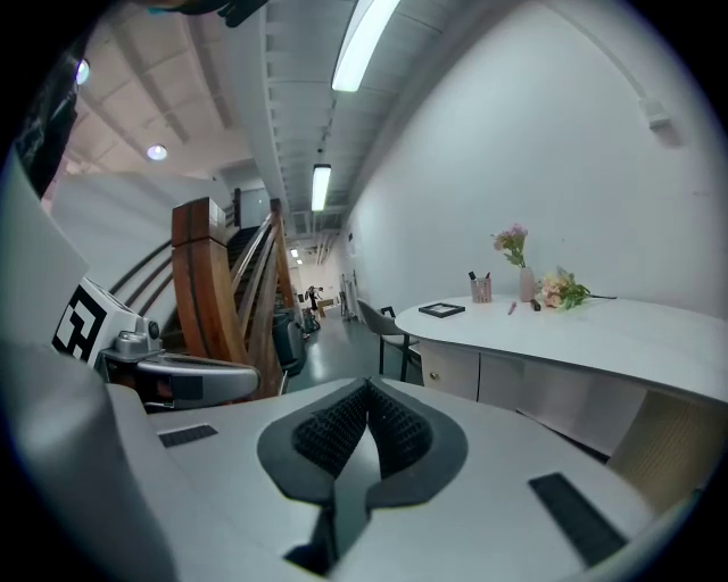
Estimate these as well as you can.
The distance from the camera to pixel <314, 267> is 4.31m.
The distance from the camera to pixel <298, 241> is 4.17m.
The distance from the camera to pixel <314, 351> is 2.49m.
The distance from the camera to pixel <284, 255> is 2.47m.
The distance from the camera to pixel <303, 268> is 4.25m.
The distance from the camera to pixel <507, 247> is 0.54m.
